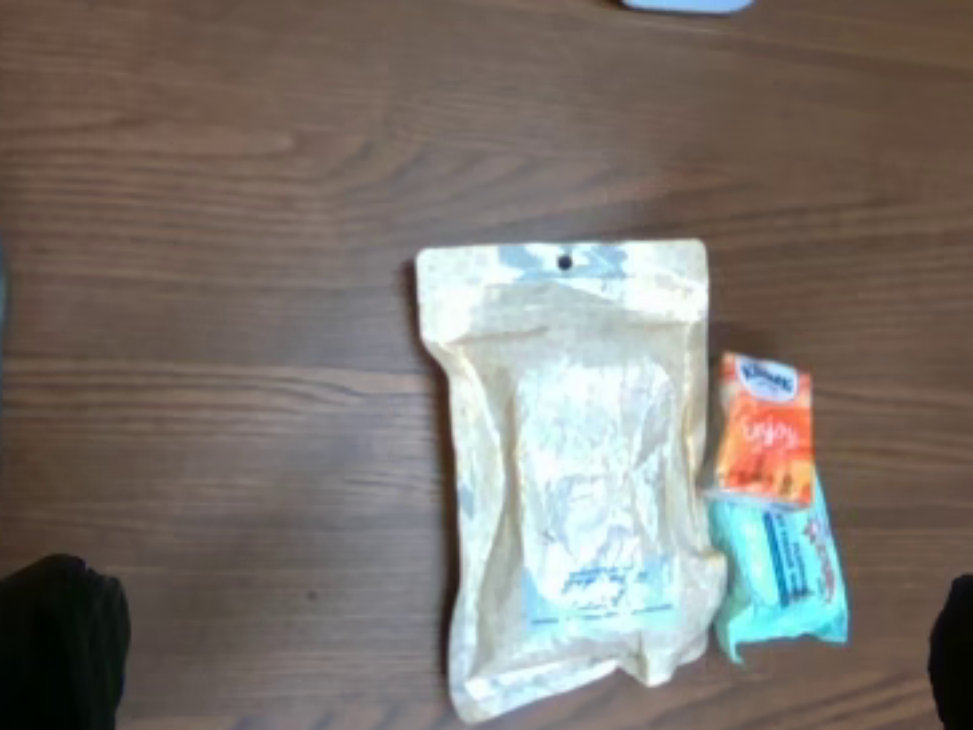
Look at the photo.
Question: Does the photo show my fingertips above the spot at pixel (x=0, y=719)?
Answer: Yes.

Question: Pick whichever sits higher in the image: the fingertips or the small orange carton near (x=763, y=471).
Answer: In the image, the small orange carton near (x=763, y=471) appears higher than the fingertips.

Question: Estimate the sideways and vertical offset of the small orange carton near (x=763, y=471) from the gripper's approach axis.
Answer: You'd move 0.122 meters right and 0.196 meters down.

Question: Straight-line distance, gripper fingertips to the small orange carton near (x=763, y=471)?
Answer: Distance is 0.366 meters.

